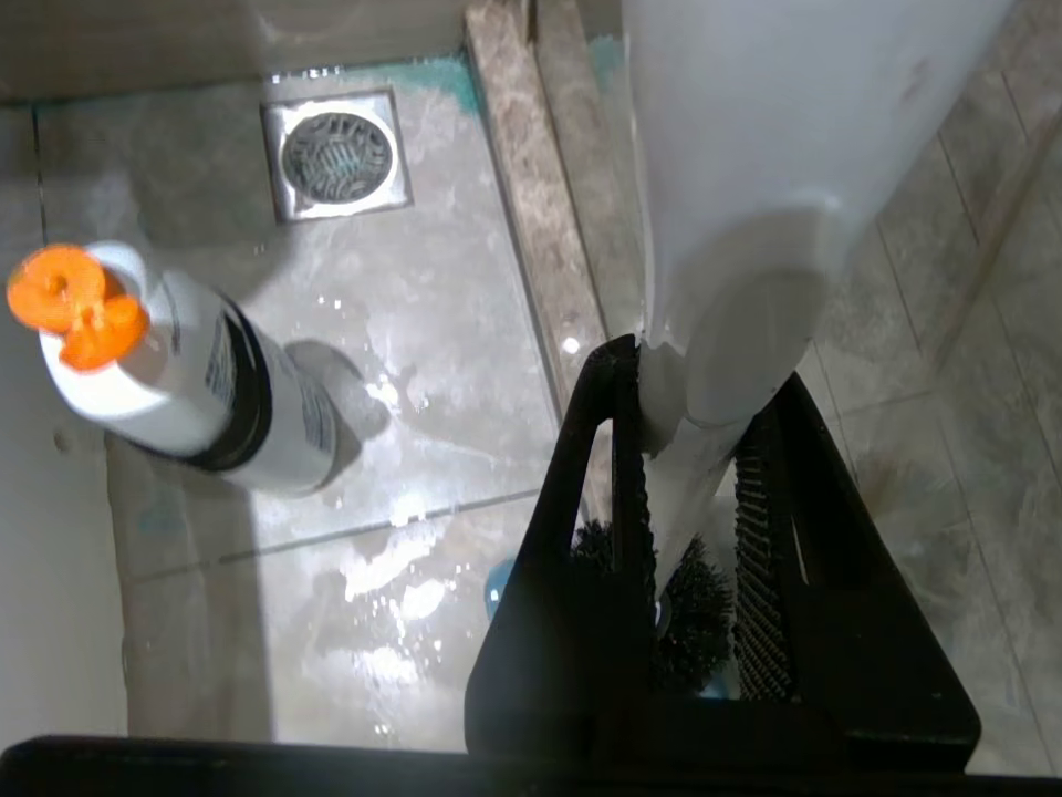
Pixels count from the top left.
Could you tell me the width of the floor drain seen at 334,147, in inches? 3.2 inches
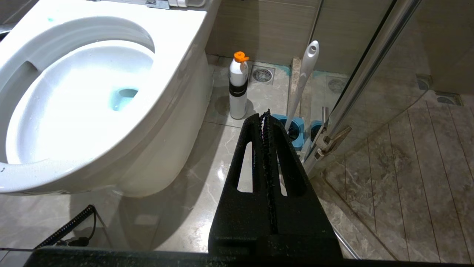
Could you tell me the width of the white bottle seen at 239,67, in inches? 2.2 inches
